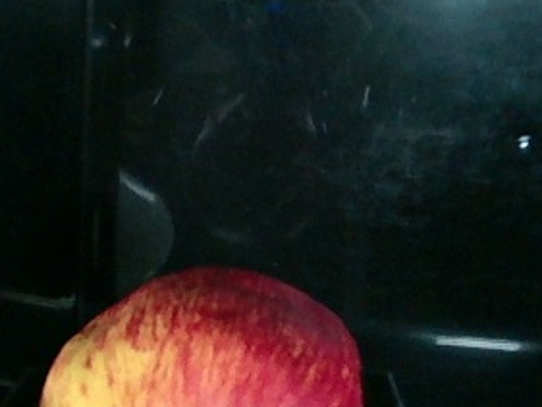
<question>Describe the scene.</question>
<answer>A rounded red and yellow fruit, resembling an apple or a peach, is partly visible along the lower edge of the picture. Behind it is a dark, shiny surface with scattered reflections and bright glints. The image is dim and somewhat blurry.</answer>
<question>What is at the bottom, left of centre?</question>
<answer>A fruit, like an apple or peach</answer>
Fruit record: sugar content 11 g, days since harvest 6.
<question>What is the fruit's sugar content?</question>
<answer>11 g</answer>
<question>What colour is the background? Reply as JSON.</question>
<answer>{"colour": "black"}</answer>
<question>Now determine: the point at (14, 307) or the point at (523, 315), which is farther from the camera?</question>
<answer>Looks like the point at (523, 315).</answer>
